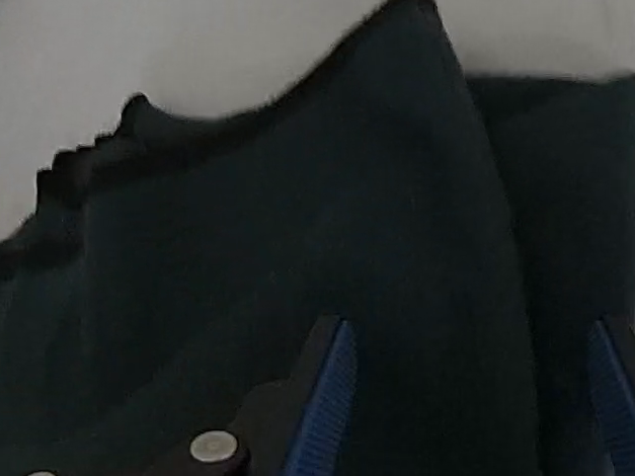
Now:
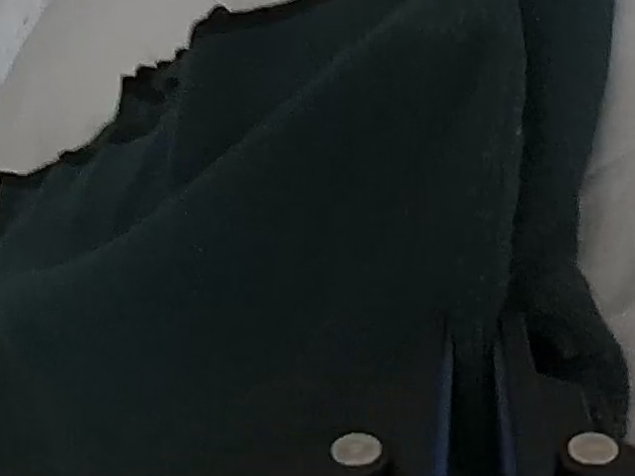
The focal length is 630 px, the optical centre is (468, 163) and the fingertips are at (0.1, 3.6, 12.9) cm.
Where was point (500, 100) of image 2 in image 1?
[498, 389]
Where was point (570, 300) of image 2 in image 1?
out of view
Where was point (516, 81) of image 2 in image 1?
[518, 354]
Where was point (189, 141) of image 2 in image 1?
[107, 318]
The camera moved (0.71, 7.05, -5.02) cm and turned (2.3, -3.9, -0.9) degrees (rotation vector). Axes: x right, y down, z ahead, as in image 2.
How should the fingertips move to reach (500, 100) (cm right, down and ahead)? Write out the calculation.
In image 1: (498, 389)
Lens distortion: small
Corrected for the turn = (498, 389) rotated by (-2.3, 3.9, 0.9) degrees = (538, 420)
Shift in y = 420 - 100 = 320 px
Pixels from centre = 420 - 163 = 257 px
Depth = (focal length * move down - pixels from centre * move ahead) / shift = (630 * 7.05 - 257 * (-5.02)) / 320 = (4441.5 - (-1290.14)) / 320 = 5731.64 / 320 = 17.9 cm
Right of the camera = (x - centre x) * depth / focal length = (500 - 468) * 17.9 / 630 = 0.9 cm
Down from the camera = (y - centre y) * depth / focal length = (100 - 163) * 17.9 / 630 = -1.8 cm
Offset = (right, down, depth) - fingertips = (0.9, -1.8, 17.9) - (0.1, 3.6, 12.9) = (0.8, -5.4, 5.0) cm
Between the fingers? no
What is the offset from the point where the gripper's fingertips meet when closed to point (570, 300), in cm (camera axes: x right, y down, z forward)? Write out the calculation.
In image 1: out of view, so can't triangulate
Depth ≈ 13.8 cm
Right of the camera = (x - centre x) * depth / focal length = (570 - 468) * 13.8 / 630 = 2.2 cm
Down from the camera = (y - centre y) * depth / focal length = (300 - 163) * 13.8 / 630 = 3.0 cm
Offset = (right, down, depth) - fingertips = (2.2, 3.0, 13.8) - (0.1, 3.6, 12.9) = (2.1, -0.6, 0.9) cm
Between the fingers? maybe
